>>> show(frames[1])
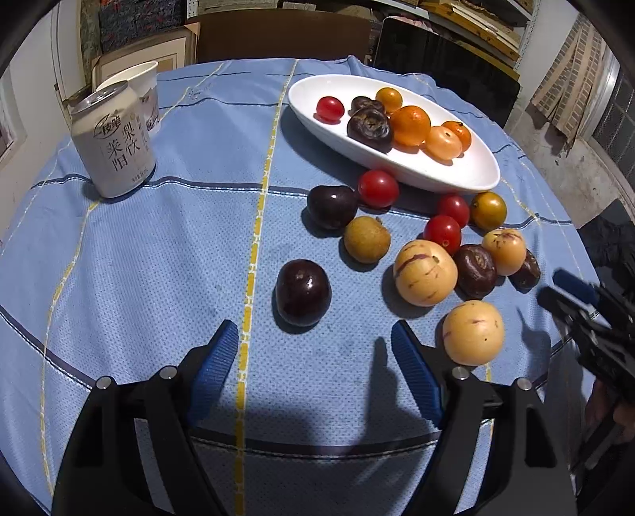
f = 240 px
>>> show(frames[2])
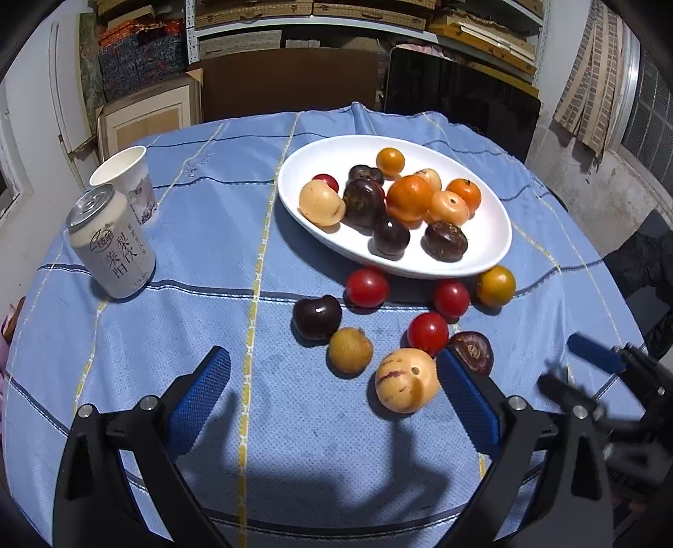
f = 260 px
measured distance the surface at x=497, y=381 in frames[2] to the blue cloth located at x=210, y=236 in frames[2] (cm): 28
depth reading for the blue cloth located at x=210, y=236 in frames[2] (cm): 23
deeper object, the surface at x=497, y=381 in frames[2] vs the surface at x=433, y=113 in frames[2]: surface at x=433, y=113 in frames[2]
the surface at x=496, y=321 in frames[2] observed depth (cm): 19
